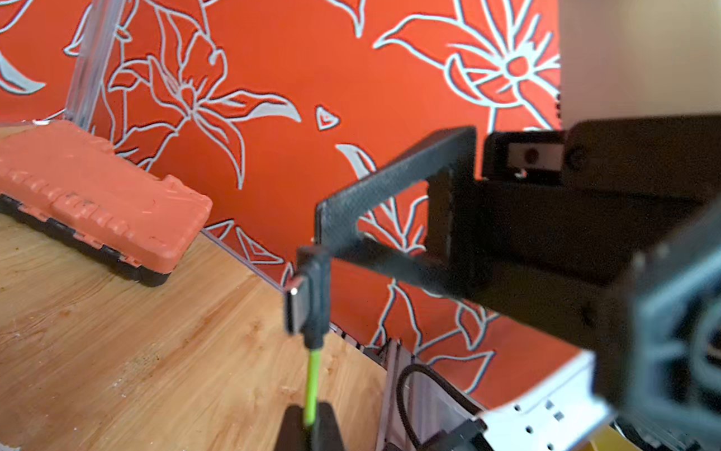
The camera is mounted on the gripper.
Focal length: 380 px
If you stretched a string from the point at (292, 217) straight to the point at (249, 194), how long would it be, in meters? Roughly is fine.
0.09 m

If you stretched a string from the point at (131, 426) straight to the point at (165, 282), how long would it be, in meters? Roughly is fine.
0.19 m

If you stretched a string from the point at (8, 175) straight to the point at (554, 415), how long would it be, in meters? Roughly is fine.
0.63 m

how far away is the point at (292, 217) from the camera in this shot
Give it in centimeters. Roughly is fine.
70 cm

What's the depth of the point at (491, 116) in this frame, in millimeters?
603 mm

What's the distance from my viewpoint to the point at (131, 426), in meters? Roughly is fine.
0.32 m

